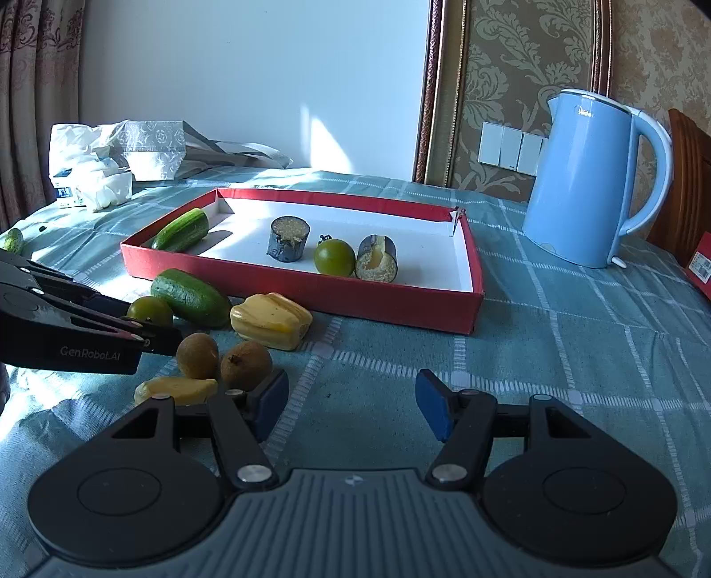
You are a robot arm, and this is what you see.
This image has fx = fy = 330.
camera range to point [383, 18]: 55 centimeters
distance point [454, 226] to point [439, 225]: 2 centimeters
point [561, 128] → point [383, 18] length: 49 centimeters
